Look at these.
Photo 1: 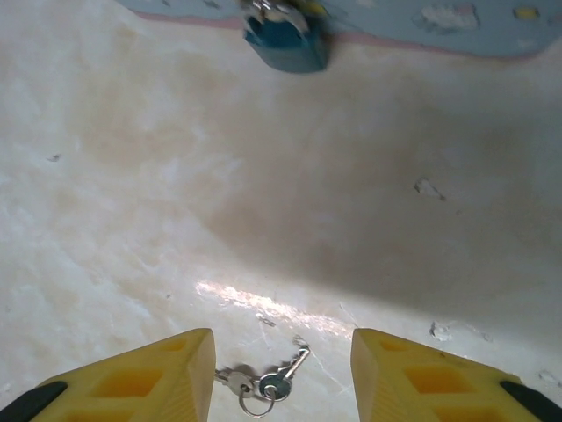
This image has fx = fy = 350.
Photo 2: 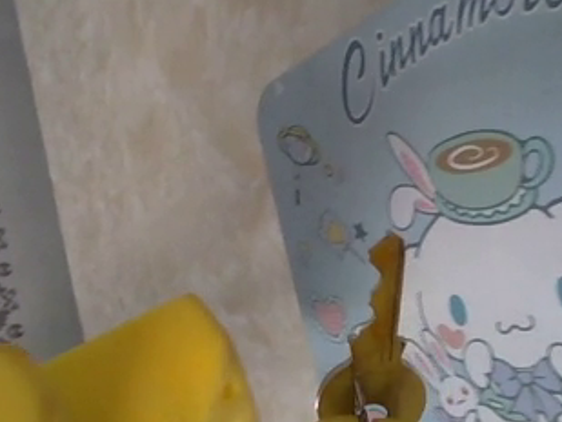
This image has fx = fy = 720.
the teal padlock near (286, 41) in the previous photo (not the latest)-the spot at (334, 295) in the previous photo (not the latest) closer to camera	the teal padlock near (286, 41) in the previous photo (not the latest)
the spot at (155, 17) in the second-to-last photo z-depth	153mm
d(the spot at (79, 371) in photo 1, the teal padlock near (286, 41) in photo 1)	106mm
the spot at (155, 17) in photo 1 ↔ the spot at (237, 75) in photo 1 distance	49mm
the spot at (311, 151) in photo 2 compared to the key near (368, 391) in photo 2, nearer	the key near (368, 391) in photo 2
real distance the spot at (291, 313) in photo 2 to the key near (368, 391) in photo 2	296mm
